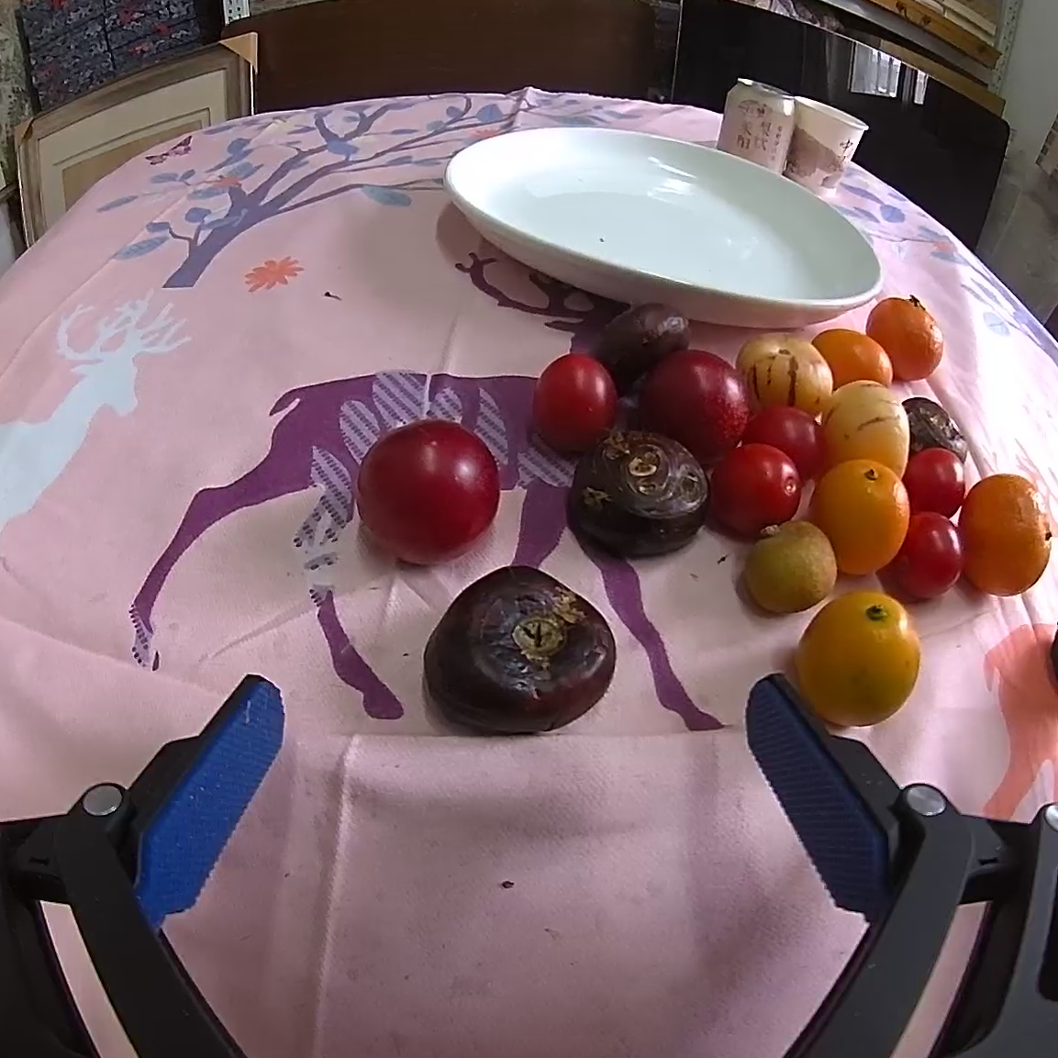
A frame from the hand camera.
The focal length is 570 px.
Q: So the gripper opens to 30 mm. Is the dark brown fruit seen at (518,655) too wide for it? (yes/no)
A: yes
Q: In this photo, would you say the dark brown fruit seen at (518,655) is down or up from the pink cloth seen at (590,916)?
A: up
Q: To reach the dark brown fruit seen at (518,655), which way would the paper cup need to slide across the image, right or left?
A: left
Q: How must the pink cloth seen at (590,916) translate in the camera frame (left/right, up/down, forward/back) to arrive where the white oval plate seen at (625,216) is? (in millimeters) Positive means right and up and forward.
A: [49, 280, 192]
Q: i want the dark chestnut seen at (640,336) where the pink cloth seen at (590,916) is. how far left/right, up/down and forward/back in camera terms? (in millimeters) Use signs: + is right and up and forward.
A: [-25, -157, -72]
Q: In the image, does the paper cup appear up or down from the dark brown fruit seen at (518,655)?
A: up
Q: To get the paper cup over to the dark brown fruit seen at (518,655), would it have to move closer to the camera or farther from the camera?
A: closer
